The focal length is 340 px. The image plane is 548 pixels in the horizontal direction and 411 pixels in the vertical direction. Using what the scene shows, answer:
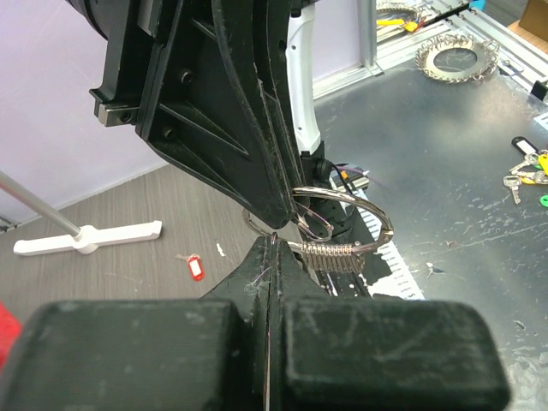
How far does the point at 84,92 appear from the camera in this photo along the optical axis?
67.8cm

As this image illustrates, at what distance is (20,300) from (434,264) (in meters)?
0.808

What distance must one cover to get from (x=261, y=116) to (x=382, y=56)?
784mm

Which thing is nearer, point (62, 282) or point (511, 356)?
point (511, 356)

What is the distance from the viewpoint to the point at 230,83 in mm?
142

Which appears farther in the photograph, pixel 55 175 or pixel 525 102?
pixel 55 175

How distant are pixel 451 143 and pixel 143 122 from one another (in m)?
0.616

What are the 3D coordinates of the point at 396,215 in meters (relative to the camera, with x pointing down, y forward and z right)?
(0.015, 0.579, 0.210)

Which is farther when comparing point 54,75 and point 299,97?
point 54,75

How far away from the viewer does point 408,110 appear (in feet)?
2.281

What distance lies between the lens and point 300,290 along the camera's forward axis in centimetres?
8.7

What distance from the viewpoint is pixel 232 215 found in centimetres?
67.2

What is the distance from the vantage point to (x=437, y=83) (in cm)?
71.4

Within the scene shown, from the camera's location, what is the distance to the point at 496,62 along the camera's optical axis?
693 mm

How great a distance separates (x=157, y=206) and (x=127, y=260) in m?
0.131

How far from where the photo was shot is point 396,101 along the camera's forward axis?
0.717 meters

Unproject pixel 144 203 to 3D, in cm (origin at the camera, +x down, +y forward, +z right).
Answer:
(-0.8, 75.4, -29.3)
